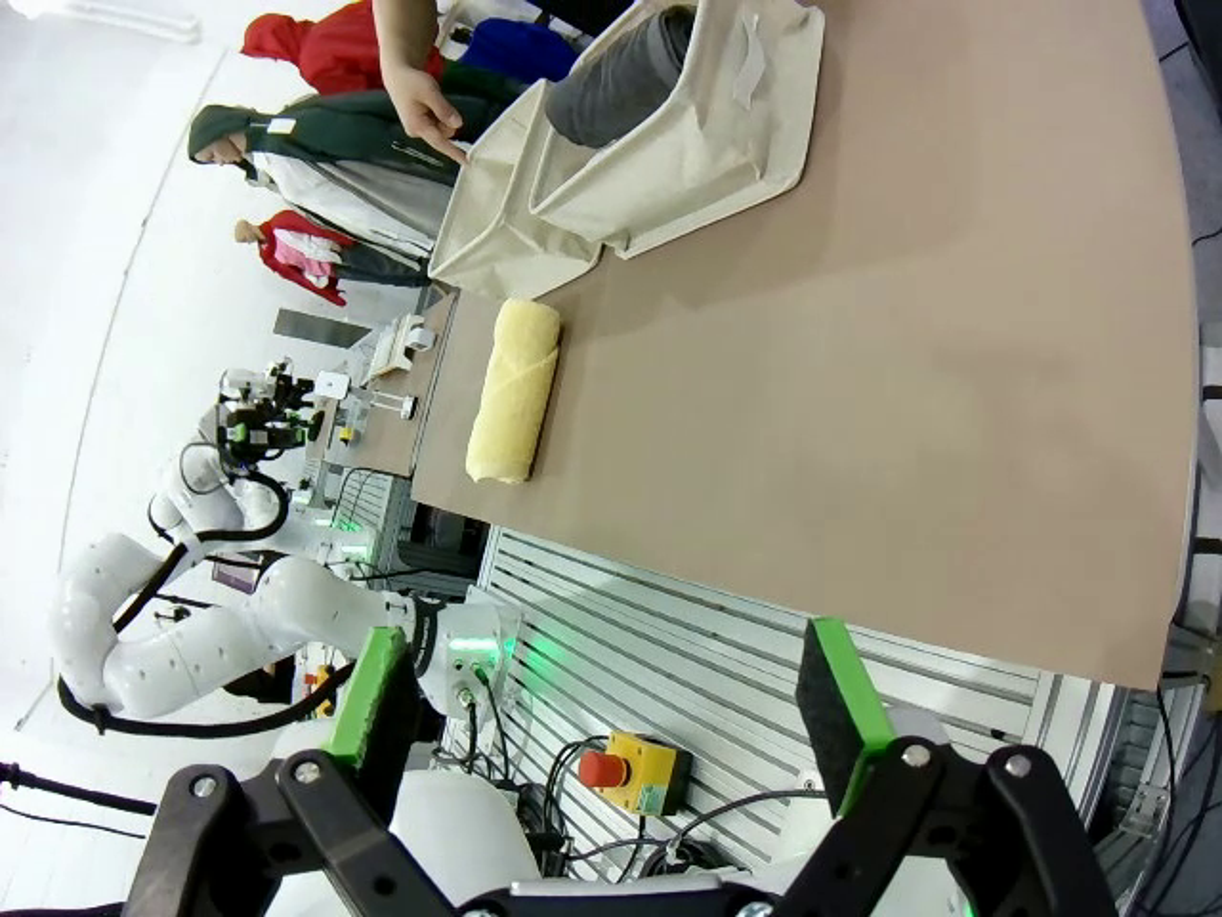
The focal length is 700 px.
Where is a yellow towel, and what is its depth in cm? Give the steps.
Position in the image: (506, 428)
Opposite edges: (495, 478), (535, 302)
Apparent size = √((535 − 495)² + (478 − 302)²) = 180 px
Physical size ≈ 21.2 cm
Distance from the camera = focal length × physical size / apparent size = 700 × 21.2 / 180 = 82.4 cm
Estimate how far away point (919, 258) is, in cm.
39.9
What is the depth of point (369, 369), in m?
2.519
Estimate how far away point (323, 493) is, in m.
3.485
